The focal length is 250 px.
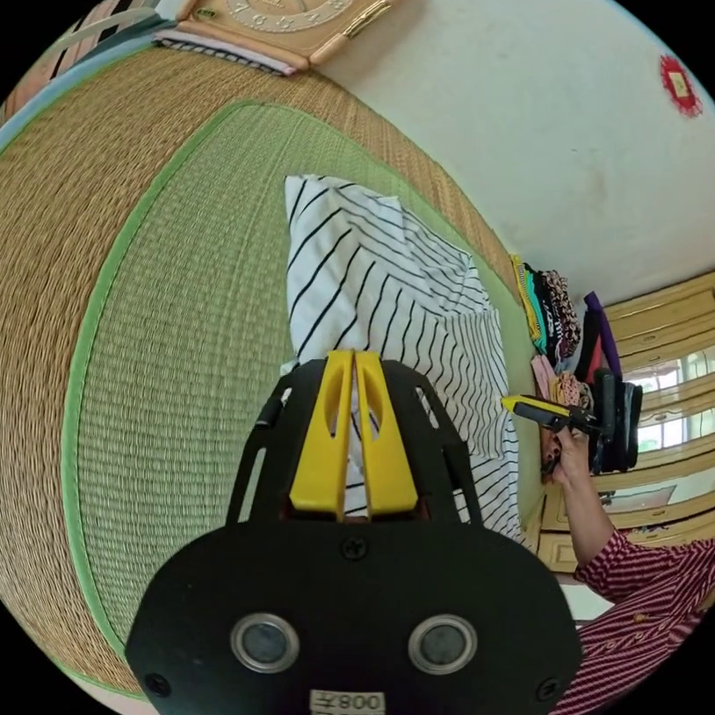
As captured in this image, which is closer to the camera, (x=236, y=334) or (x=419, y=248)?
(x=236, y=334)

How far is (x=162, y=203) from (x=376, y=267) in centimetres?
22.4

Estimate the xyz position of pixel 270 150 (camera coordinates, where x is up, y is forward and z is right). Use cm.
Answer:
(23.4, 20.9, -9.7)

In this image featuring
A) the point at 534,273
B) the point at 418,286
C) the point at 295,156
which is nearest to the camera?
the point at 295,156

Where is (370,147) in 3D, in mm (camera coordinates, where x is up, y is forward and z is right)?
(374, 344, 24)

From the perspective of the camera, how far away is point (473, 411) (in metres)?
0.343

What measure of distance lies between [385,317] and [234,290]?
15.4cm

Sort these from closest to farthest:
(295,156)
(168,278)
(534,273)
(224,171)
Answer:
1. (168,278)
2. (224,171)
3. (295,156)
4. (534,273)

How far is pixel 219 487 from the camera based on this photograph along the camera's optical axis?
130 millimetres

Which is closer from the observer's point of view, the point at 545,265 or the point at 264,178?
the point at 264,178

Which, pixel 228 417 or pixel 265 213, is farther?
pixel 265 213

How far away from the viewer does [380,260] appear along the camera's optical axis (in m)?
0.282

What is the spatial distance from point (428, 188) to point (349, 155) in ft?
0.773

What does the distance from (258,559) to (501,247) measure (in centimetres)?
105.6

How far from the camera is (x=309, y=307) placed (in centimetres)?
19.3

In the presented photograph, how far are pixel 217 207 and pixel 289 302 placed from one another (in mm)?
107

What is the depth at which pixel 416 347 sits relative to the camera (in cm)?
28.2

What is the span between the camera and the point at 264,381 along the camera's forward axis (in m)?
0.169

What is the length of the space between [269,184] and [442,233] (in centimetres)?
34.7

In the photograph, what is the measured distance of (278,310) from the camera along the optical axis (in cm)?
18.8

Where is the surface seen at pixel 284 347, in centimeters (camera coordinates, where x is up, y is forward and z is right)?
(0.8, 18.6, -5.7)

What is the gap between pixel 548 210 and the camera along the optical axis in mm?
615

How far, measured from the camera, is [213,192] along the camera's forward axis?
0.163 metres
